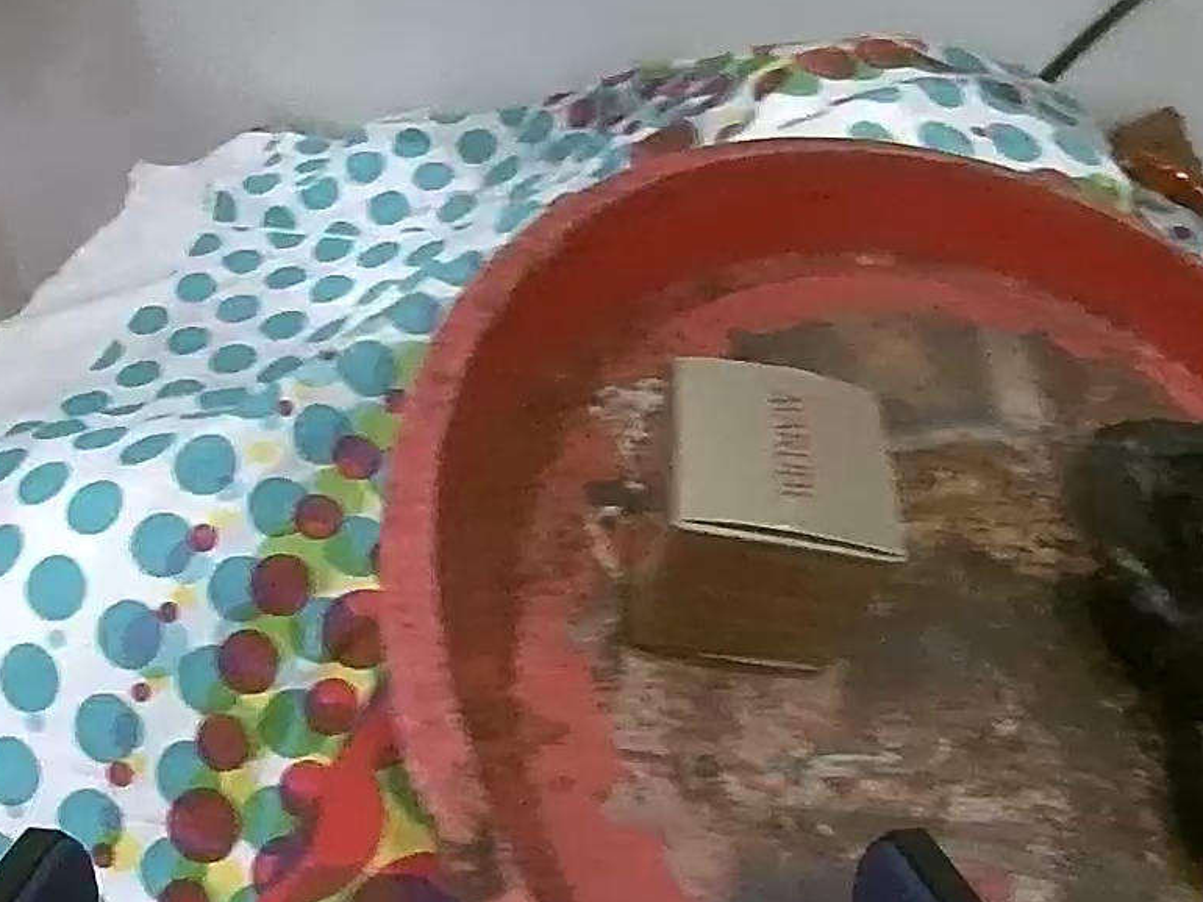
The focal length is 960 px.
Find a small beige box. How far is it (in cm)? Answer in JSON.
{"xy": [778, 511], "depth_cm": 16.4}
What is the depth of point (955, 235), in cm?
28.2
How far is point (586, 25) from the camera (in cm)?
47.6
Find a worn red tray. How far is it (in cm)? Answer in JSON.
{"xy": [649, 835], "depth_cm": 17.2}
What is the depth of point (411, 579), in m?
0.159
